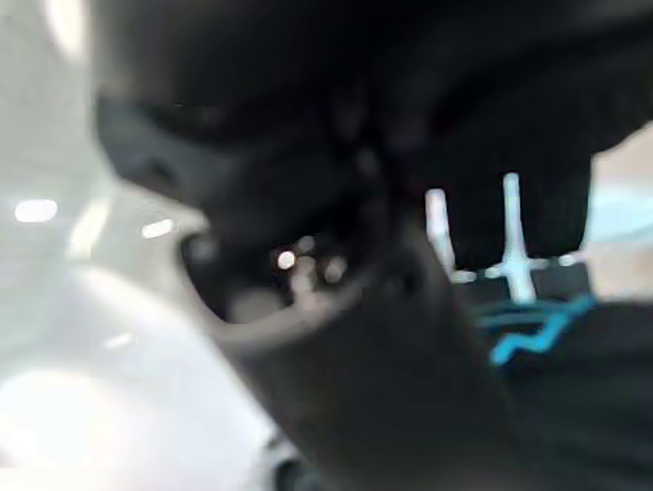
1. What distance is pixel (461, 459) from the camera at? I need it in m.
Maybe 0.078 metres.
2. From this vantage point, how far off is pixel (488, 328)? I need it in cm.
Pixel (488, 328) sits about 13.8 centimetres away.
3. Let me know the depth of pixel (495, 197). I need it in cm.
It's roughly 12.2 centimetres from the lens.
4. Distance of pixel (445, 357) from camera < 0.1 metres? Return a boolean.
true
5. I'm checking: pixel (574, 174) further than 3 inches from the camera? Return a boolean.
true
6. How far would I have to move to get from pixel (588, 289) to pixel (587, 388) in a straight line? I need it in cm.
They're about 4.0 centimetres apart.
